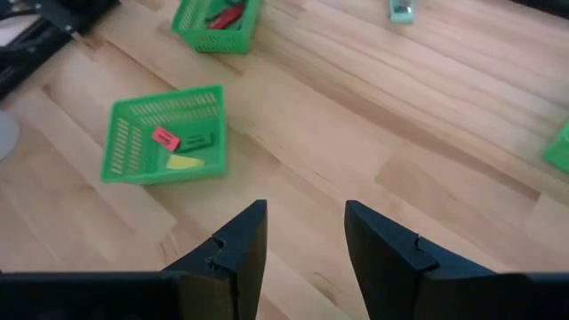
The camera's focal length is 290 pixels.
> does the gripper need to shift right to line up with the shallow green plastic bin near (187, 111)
No.
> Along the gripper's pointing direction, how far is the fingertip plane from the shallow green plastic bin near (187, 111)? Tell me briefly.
Roughly 299 mm ahead of the tips.
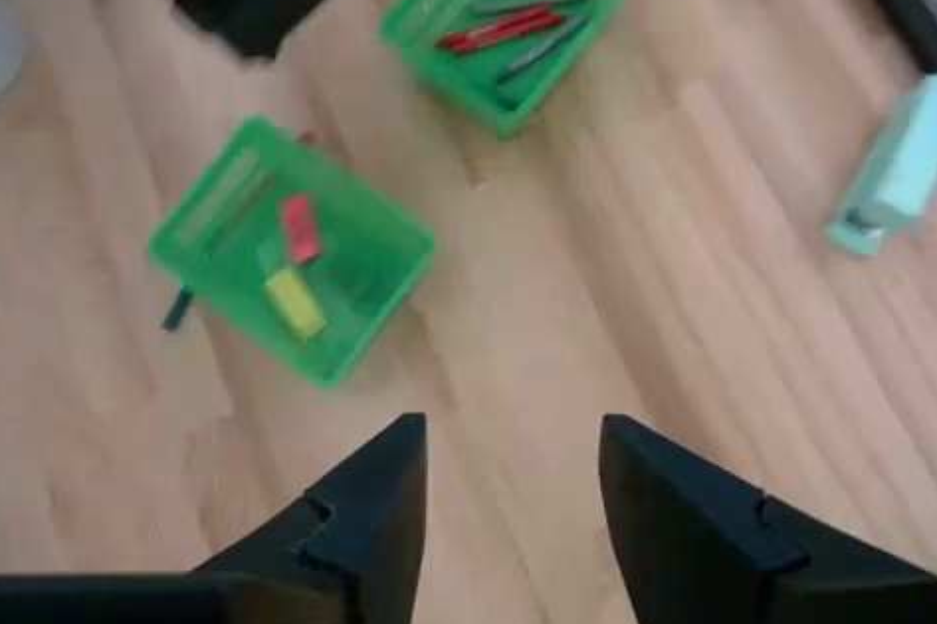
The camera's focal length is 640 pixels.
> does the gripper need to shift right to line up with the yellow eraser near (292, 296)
No.
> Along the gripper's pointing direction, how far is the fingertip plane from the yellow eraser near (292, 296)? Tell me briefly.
Roughly 320 mm ahead of the tips.
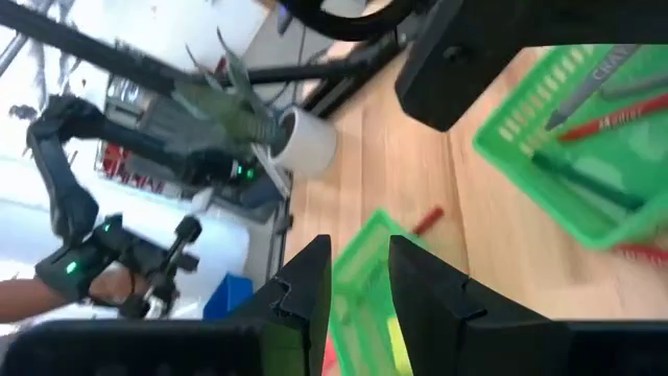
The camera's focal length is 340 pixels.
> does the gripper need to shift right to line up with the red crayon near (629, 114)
Yes.
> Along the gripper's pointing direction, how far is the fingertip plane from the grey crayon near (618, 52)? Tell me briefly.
Roughly 138 mm ahead of the tips.
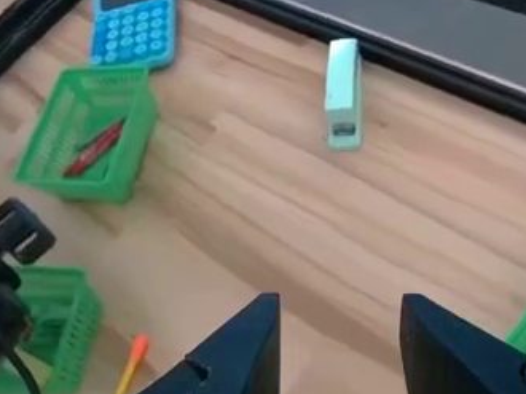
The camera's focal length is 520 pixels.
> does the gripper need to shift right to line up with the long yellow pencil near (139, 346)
No.
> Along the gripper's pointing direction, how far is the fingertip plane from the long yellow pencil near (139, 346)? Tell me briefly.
Roughly 302 mm ahead of the tips.
